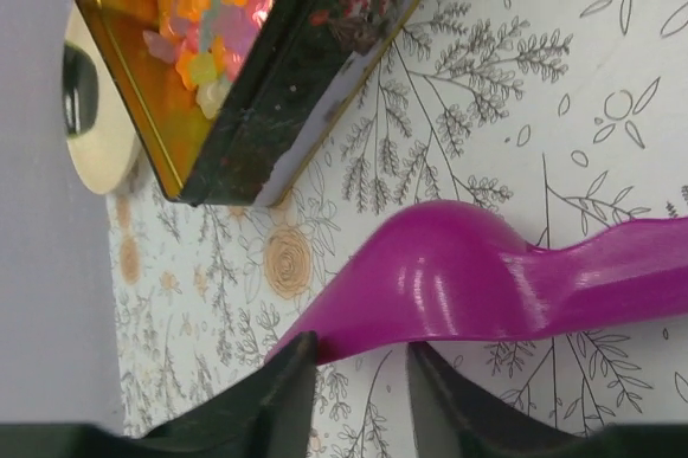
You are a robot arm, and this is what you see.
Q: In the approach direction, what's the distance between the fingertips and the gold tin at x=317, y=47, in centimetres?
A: 9.7 cm
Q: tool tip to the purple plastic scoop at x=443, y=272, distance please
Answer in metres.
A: 0.038 m
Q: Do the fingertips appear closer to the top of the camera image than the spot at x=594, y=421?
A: yes
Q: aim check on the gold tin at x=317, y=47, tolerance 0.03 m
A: no
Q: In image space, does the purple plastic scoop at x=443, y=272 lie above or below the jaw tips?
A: above
